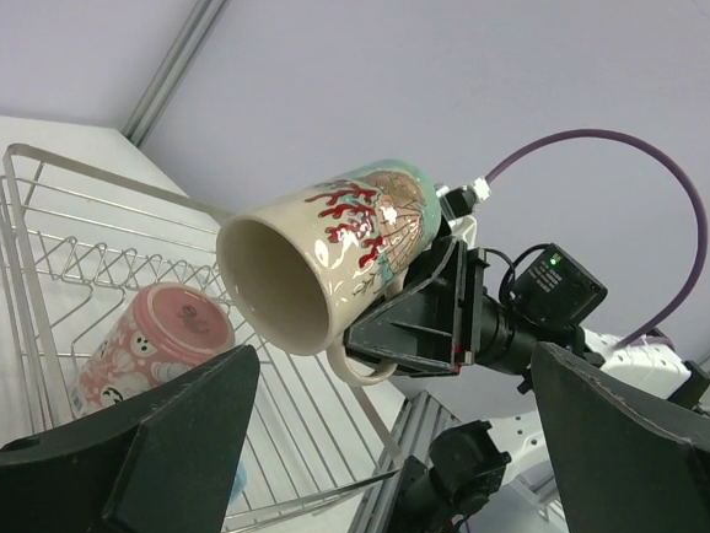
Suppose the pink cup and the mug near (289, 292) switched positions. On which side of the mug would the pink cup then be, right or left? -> right
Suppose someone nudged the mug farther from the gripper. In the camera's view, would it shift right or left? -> left
